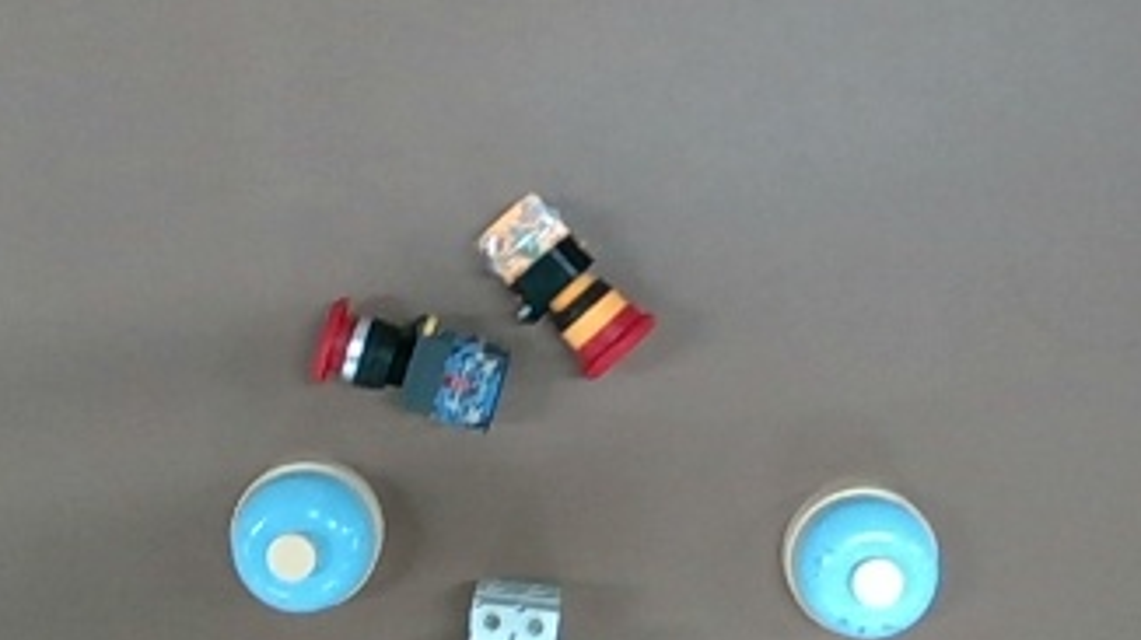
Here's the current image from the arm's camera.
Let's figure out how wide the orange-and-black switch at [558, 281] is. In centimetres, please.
I'd say 3.6 centimetres.

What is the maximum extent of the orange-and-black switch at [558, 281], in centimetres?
Best guess, 7.4 centimetres.

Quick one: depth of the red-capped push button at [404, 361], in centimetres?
56.0 centimetres, roughly.

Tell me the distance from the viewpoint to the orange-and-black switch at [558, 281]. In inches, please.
Around 21.9 inches.

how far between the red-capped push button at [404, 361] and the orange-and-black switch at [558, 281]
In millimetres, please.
Around 72 millimetres.

